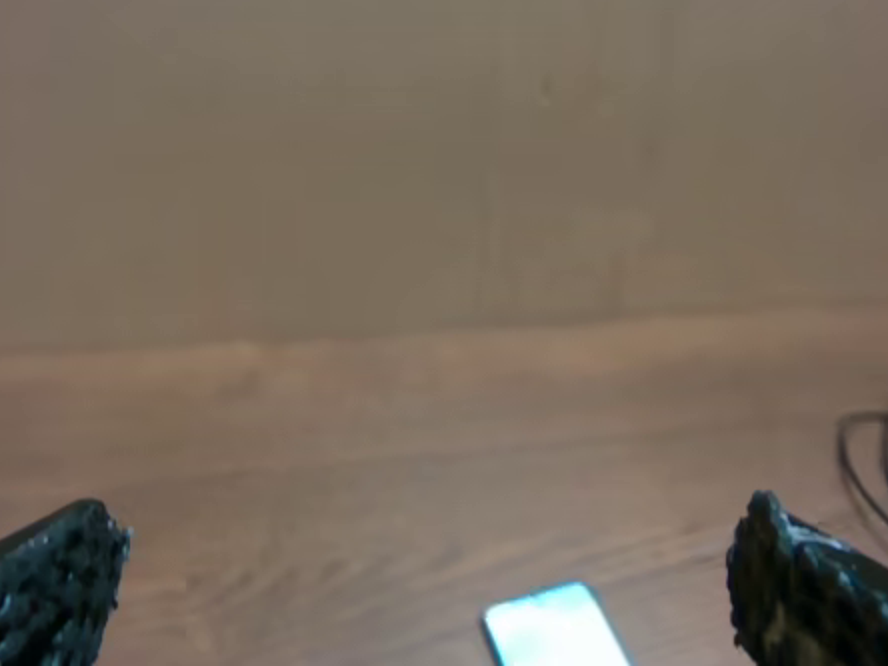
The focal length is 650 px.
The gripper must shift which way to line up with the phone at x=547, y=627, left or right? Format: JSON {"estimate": "right"}
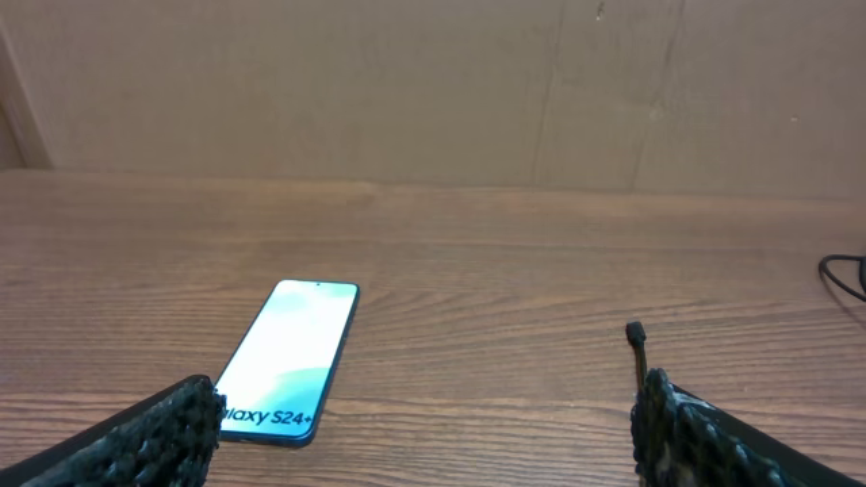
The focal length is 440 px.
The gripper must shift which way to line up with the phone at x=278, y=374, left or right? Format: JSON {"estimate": "left"}
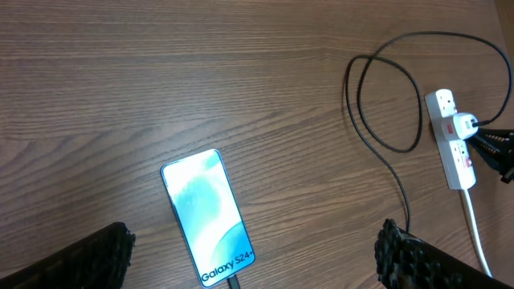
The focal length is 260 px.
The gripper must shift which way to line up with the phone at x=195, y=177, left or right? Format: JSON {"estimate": "left"}
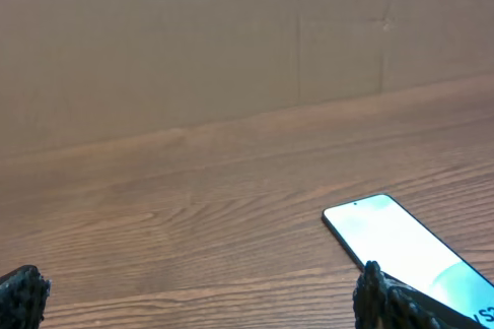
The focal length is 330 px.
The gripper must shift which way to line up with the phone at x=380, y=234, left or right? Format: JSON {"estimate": "right"}
